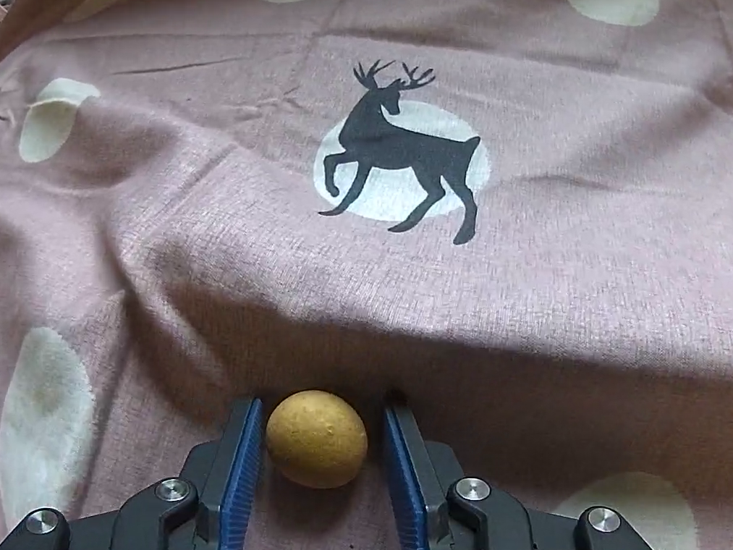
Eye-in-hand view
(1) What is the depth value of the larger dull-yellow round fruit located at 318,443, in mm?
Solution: 105 mm
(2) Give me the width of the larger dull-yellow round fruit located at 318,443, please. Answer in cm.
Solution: 2.7 cm
